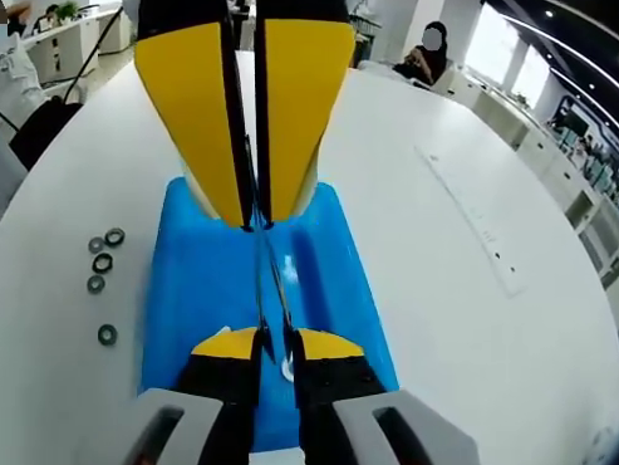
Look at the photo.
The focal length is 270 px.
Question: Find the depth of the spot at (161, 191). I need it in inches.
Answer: 8.7

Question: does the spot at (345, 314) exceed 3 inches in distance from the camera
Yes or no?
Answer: yes

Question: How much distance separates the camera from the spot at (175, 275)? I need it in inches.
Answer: 6.4

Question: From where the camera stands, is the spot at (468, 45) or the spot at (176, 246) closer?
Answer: spot at (176, 246)

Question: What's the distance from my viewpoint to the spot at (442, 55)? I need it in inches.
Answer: 68.8

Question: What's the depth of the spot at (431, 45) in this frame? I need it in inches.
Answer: 68.4

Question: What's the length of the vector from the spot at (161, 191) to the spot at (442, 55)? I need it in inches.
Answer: 99.2

